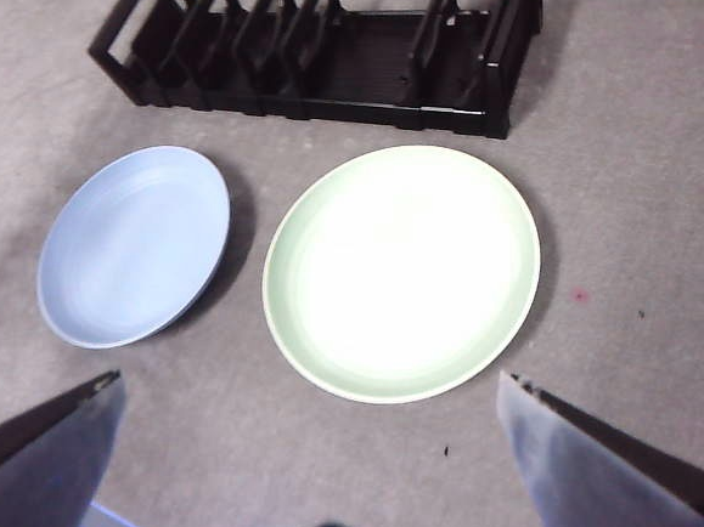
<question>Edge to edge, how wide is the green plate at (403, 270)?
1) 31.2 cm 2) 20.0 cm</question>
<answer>2</answer>
